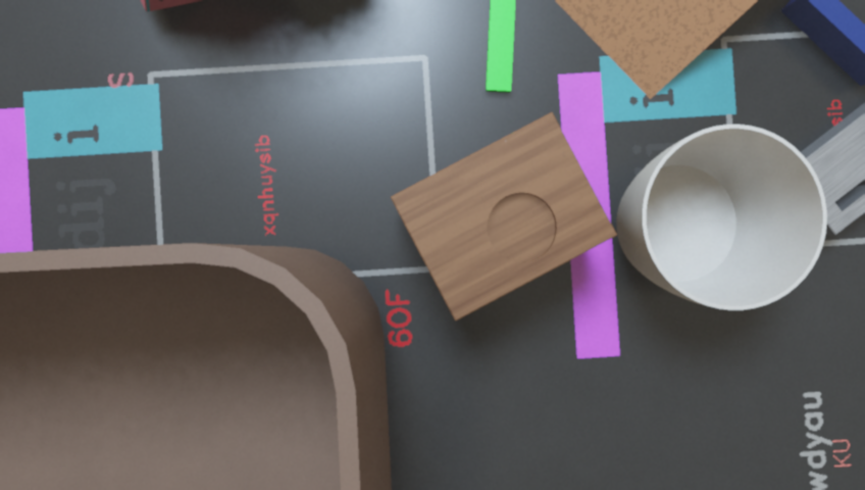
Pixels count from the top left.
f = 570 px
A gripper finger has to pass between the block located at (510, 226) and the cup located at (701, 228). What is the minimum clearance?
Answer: 1.1 cm
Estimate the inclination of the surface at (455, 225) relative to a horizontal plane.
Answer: 0°
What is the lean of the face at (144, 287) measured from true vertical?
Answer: 90°
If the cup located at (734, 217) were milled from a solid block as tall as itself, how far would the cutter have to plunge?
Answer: 5.8 cm
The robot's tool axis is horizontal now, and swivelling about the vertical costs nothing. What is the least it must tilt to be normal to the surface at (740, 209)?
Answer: 14°
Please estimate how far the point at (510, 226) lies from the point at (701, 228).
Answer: 12.5 cm
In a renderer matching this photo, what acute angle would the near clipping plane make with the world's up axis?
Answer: 89°
